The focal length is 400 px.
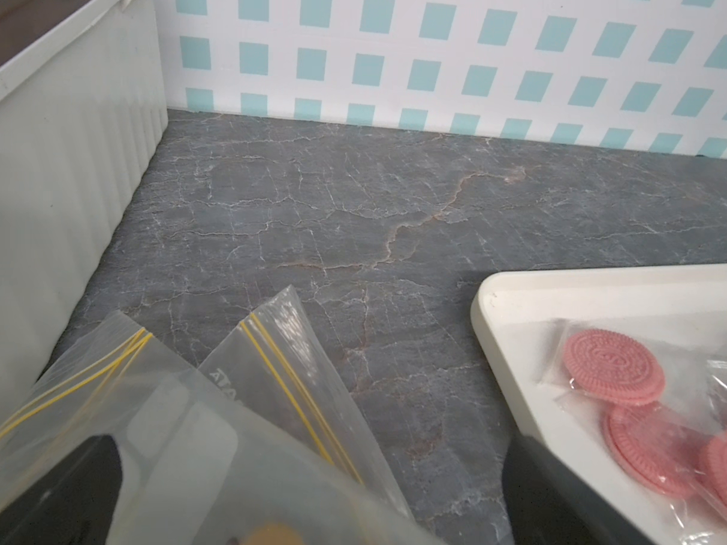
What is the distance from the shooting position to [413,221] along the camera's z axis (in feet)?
1.058

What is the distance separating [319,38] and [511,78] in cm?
20.8

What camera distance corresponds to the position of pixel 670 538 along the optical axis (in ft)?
0.685

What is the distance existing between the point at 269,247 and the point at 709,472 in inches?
9.71

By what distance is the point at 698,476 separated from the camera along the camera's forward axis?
215 mm

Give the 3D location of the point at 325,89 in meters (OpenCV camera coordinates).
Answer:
(-0.042, -0.186, 0.418)

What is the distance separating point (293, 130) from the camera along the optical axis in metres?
0.379

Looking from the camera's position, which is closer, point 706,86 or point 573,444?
point 573,444

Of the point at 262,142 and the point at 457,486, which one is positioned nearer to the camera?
the point at 457,486

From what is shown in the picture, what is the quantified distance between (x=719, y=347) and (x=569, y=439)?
0.456 ft

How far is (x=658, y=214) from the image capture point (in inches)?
15.34

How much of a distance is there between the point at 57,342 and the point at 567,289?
0.302 m

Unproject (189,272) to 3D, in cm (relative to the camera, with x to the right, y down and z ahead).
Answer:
(-11.3, 0.0, 24.8)

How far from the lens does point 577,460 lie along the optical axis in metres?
0.221

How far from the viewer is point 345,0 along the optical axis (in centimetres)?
36.3

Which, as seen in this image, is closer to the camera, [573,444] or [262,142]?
[573,444]

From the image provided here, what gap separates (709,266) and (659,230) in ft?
0.248

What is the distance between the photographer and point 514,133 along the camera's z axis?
0.483 meters

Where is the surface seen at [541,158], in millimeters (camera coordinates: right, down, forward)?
(173, -108, 421)

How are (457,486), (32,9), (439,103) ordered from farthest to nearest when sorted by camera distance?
1. (439,103)
2. (457,486)
3. (32,9)

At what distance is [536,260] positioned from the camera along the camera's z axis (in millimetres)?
320

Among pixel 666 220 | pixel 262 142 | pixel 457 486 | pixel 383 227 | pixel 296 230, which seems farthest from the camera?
pixel 666 220

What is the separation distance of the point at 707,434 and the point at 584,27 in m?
0.355
